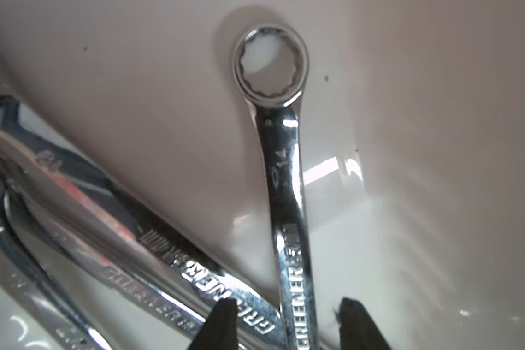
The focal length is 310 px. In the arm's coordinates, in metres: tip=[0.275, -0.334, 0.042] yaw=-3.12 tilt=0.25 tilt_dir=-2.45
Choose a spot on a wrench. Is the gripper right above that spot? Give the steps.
Wrench: pixel (287, 205)
Going straight down, the gripper lands at: (276, 275)
Error right in the picture ≈ 0.004 m
Error up in the picture ≈ 0.026 m
Picture right, in the arm's axes = (cos(yaw), sin(yaw)) = (cos(-3.12), sin(-3.12)) = (-1.000, -0.022)
Picture up, in the arm's axes = (-sin(yaw), cos(yaw)) = (0.022, -1.000)
Move = error right × picture right + error up × picture up = 0.004 × (-1.000, -0.022) + 0.026 × (0.022, -1.000) = (-0.003, -0.026) m
Target = tip + move = (0.275, -0.334) + (-0.003, -0.026) = (0.272, -0.360) m
Distance to move = √((-0.003)² + (-0.026)²) = 0.026 m
Lined up (within 0.02 m)? 0.026 ≥ 0.02, so no
